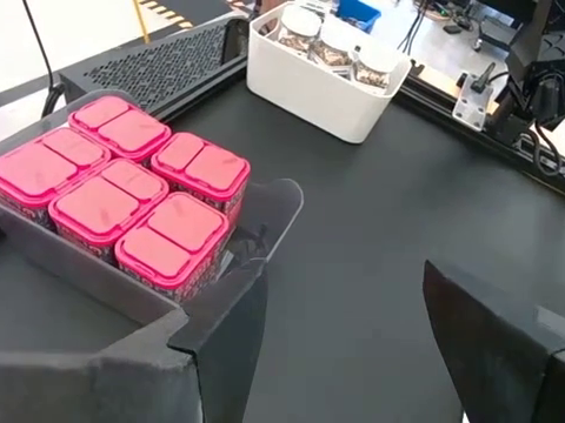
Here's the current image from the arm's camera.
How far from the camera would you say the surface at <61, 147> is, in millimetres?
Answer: 269
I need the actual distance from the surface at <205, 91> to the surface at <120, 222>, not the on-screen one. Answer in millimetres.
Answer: 271
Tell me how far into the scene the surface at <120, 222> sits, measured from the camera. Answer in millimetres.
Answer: 242
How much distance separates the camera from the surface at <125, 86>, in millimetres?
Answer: 893
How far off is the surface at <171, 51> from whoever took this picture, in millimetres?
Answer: 1025
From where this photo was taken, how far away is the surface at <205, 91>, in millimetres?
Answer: 466
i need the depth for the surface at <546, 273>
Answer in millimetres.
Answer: 430
